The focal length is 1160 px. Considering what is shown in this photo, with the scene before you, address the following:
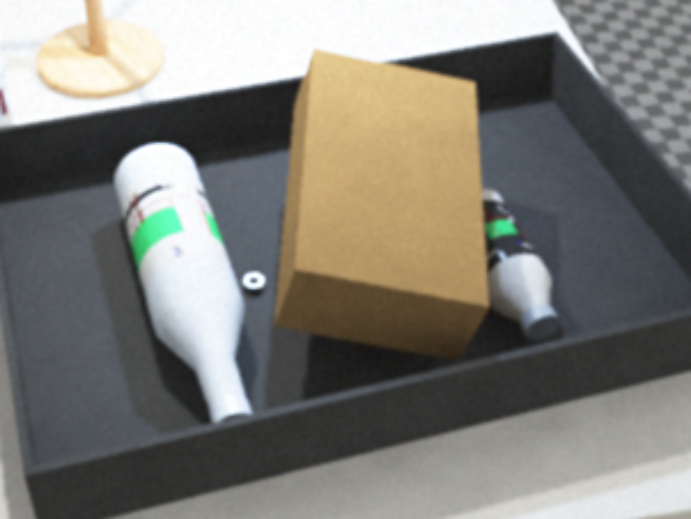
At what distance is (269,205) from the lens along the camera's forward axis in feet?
3.65

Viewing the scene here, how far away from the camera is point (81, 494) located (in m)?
0.83

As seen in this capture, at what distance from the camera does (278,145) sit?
1.18m

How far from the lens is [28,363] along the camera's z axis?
96.5 cm

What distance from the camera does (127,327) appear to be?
99.7 centimetres

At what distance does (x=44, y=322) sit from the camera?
3.276 feet

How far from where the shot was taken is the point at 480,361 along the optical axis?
2.907 feet

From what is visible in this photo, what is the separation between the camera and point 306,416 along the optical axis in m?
0.86

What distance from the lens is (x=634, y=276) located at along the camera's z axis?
1058 millimetres

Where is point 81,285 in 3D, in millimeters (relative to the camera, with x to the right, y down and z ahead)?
(-236, 24, 1031)

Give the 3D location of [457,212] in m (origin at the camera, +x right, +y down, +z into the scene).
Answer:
(0.091, -0.038, 0.944)

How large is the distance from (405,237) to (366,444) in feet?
0.54

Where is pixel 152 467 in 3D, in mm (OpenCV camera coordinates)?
(-139, 150, 840)
